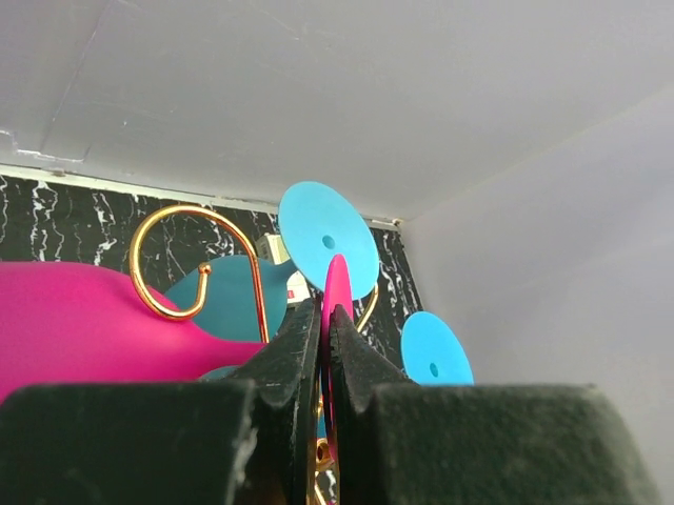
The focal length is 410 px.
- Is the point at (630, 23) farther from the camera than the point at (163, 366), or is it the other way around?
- The point at (630, 23).
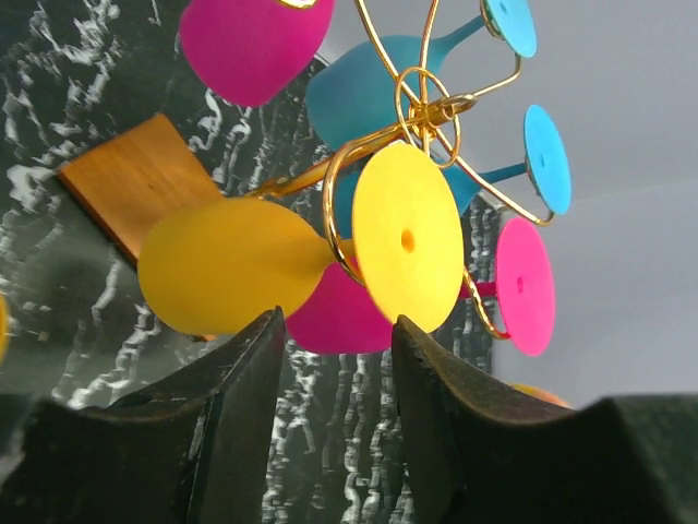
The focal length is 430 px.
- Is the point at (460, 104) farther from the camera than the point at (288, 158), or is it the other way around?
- The point at (288, 158).
